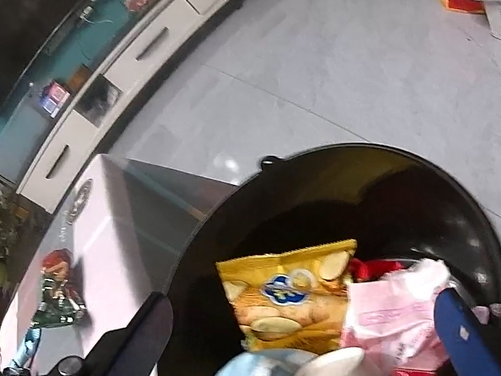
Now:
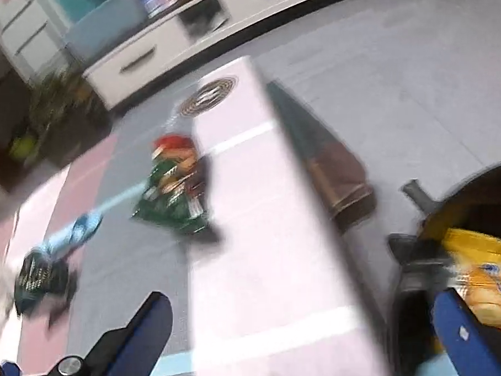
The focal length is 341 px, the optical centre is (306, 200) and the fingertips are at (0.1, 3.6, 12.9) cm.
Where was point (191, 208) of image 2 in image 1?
[74, 304]
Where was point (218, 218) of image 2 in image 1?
[89, 306]
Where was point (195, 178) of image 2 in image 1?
[70, 281]
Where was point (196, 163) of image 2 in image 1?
[70, 269]
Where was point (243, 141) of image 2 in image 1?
[96, 237]
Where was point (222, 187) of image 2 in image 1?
[89, 280]
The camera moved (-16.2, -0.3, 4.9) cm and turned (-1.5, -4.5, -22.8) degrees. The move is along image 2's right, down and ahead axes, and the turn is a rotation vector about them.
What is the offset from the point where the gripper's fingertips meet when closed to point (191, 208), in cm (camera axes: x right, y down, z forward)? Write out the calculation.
Match in image 1: (74, 304)
Lens distortion: too large to triangulate
Estimated depth ~ 26.4 cm
Right of the camera ~ -9.3 cm
Down from the camera ~ 0.6 cm
From the fingertips = (right, down, depth) - fingertips = (-9.3, 0.6, 26.4) - (0.1, 3.6, 12.9) = (-9.4, -3.0, 13.5) cm
Between the fingers? no
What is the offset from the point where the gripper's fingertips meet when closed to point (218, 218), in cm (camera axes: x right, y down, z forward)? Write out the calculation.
Match in image 1: (89, 306)
Lens distortion: too large to triangulate
Estimated depth ~ 27.3 cm
Right of the camera ~ -7.2 cm
Down from the camera ~ 1.5 cm
From the fingertips = (right, down, depth) - fingertips = (-7.2, 1.5, 27.3) - (0.1, 3.6, 12.9) = (-7.3, -2.1, 14.4) cm
Between the fingers? no
